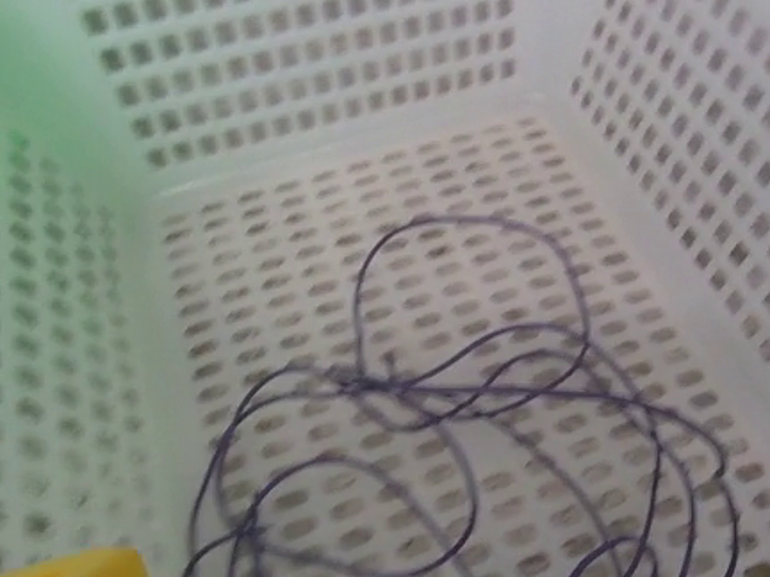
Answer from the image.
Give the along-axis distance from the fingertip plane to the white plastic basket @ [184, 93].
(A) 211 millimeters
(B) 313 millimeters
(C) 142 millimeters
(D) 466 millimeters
A

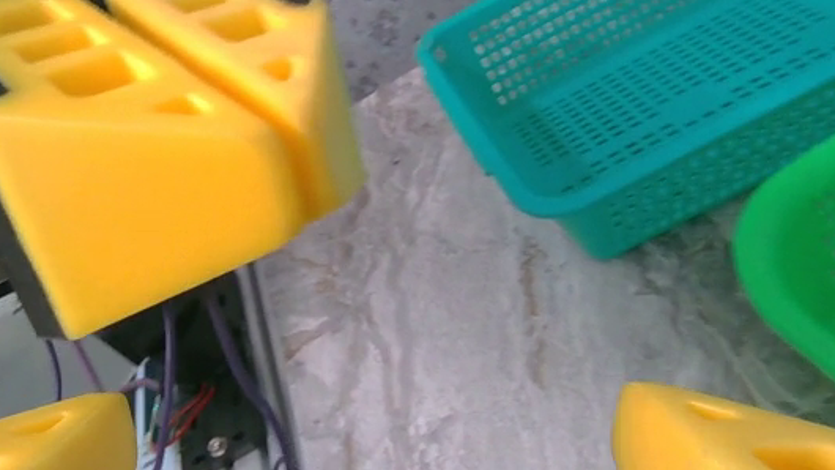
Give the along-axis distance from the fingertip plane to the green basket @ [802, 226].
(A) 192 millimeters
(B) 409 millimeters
A

